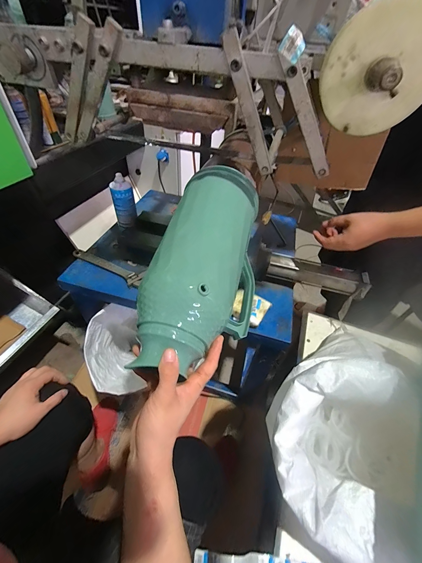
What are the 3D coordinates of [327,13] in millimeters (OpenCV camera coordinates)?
(259, -593, 529)

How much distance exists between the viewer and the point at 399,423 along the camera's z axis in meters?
0.424

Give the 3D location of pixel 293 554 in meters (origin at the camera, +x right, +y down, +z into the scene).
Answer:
(0.133, 0.441, 0.386)

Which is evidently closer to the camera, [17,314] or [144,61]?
[144,61]

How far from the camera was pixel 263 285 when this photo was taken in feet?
2.318

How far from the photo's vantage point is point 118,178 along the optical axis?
0.692 m

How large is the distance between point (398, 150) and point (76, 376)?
4.505ft

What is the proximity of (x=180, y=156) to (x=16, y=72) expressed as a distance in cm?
98.3

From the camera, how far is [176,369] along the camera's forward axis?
280 millimetres

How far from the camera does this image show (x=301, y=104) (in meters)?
0.323

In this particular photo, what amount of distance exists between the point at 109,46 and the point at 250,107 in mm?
213

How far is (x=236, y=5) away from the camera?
368 millimetres

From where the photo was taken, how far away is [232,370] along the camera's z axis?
1.192m

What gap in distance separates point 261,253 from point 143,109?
1.403 ft

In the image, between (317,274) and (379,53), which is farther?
(317,274)

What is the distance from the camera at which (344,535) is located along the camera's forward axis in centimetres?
32.7

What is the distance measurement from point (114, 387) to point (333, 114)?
2.701 feet

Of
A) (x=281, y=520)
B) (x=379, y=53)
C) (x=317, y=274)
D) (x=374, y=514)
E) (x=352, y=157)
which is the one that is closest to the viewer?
(x=379, y=53)

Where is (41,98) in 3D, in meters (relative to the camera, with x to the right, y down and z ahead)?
(-0.557, -0.600, 0.785)

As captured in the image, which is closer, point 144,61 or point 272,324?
point 144,61

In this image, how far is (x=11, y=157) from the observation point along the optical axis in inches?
26.70

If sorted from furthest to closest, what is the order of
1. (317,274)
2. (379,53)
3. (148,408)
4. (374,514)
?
1. (317,274)
2. (374,514)
3. (379,53)
4. (148,408)

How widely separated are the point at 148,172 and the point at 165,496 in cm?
147.3
